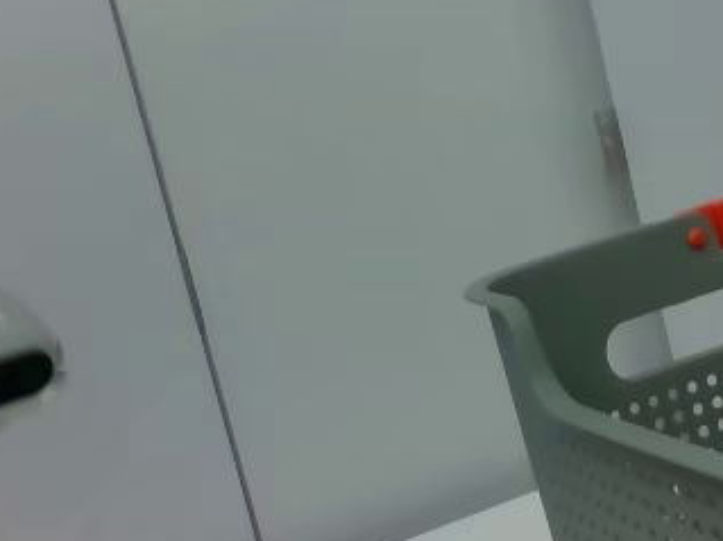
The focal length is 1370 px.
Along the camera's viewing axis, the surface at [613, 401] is 60.6 centimetres out.
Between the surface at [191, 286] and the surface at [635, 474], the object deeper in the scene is the surface at [191, 286].
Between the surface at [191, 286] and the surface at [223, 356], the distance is 4.9 centimetres.
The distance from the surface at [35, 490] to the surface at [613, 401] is 38.9 centimetres.
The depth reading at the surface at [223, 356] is 86.3 centimetres.
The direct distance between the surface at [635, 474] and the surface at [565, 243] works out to 48.1 centimetres.
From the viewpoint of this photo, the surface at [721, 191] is 82.8 centimetres away.
